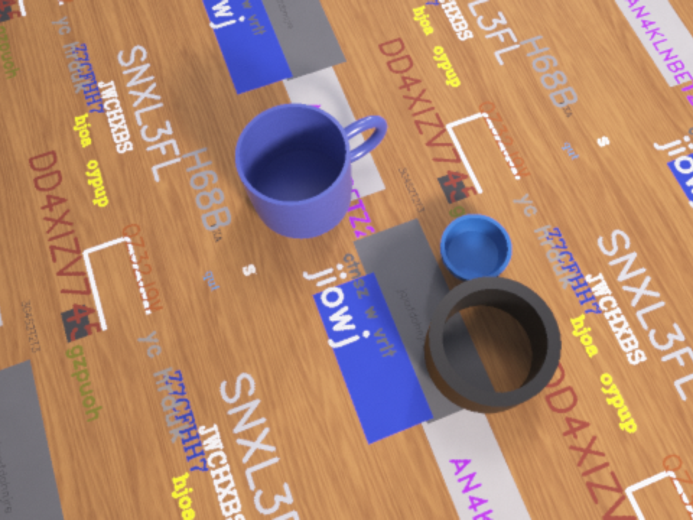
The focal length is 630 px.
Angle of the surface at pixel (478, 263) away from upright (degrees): 90
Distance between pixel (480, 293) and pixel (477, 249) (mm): 59
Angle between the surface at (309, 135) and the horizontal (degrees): 89
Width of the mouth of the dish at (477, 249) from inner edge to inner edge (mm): 51
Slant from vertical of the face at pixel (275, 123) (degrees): 0
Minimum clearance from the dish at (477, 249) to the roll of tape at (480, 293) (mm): 5
